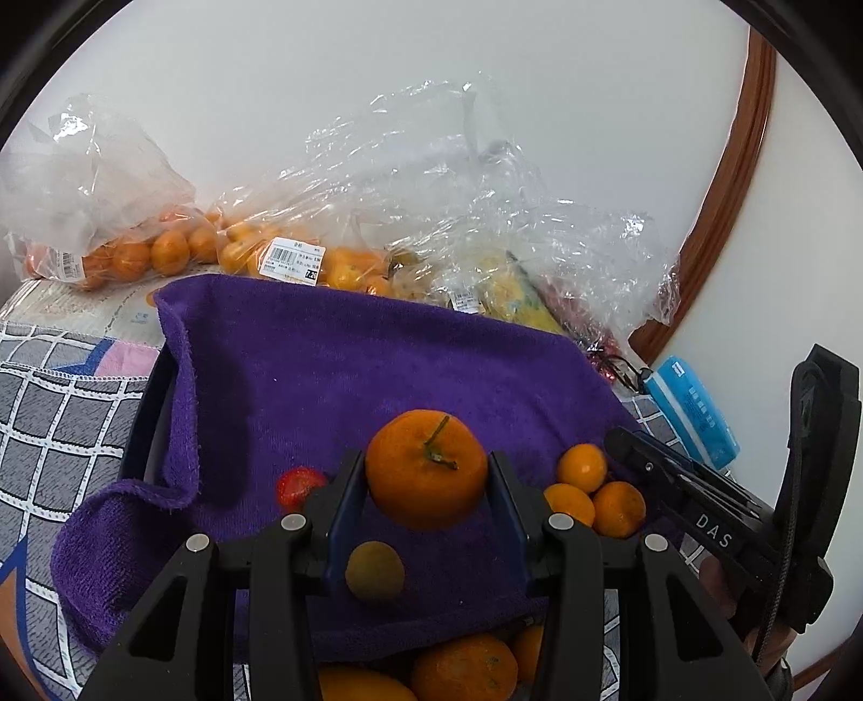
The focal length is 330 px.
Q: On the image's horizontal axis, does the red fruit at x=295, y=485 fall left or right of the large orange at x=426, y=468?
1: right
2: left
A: 2
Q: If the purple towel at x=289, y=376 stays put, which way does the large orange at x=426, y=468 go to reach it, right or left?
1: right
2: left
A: 2
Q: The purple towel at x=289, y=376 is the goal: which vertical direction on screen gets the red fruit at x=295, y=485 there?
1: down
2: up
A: 2
